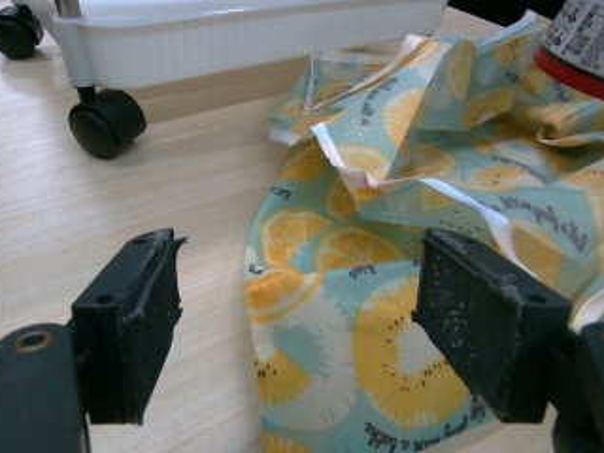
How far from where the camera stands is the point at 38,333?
0.061 m

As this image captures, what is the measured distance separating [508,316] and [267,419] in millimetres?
77

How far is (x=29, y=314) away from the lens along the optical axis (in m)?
0.151

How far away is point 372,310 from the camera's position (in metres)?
0.132

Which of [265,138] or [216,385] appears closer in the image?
[216,385]

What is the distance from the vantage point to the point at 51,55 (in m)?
0.332

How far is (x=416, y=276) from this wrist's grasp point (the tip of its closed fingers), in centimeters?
5.0

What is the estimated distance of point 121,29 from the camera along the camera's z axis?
199mm

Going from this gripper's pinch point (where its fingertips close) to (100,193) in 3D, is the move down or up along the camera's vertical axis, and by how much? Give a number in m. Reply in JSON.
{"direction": "up", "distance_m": 0.024}

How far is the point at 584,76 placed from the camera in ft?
0.720

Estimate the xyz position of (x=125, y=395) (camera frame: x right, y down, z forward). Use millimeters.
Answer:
(-29, 28, 66)

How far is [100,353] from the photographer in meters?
0.064

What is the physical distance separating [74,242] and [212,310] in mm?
76

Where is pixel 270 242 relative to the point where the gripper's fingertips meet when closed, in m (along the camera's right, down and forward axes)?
(-0.015, 0.001, 0.078)

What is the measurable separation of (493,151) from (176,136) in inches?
8.33

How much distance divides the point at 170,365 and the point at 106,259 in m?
0.063

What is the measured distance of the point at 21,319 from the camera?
14.9 centimetres

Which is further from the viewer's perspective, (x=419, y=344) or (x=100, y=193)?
(x=100, y=193)

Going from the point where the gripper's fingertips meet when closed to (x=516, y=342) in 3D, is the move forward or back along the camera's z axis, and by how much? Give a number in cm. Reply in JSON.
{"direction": "back", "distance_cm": 4.6}

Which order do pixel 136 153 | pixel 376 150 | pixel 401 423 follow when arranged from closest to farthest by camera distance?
pixel 401 423, pixel 376 150, pixel 136 153

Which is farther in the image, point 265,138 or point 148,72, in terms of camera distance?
point 265,138

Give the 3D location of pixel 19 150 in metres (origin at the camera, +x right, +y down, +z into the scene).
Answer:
(-0.168, -0.046, 0.228)

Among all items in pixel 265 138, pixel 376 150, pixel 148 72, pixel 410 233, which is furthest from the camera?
pixel 265 138

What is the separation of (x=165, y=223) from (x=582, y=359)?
0.591ft

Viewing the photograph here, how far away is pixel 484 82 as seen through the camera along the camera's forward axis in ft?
0.934

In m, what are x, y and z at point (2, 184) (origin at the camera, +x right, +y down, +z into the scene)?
(-0.160, -0.023, 0.204)

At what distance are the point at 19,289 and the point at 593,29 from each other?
0.291 metres
